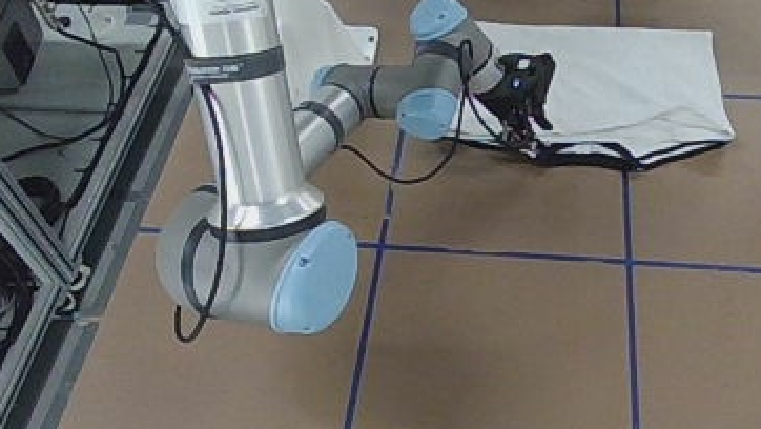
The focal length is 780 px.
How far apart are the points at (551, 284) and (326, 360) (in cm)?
36.2
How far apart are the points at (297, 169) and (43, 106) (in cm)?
214.6
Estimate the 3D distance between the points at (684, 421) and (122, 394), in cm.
79.3
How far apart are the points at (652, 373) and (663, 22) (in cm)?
82.2
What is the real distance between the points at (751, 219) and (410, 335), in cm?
59.9
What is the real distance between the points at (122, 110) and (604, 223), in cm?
182.1
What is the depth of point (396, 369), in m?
1.127
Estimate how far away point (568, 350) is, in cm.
114.6
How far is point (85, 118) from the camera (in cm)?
244.2
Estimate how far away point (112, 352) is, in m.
1.141
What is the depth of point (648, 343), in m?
1.152
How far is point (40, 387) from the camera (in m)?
2.041
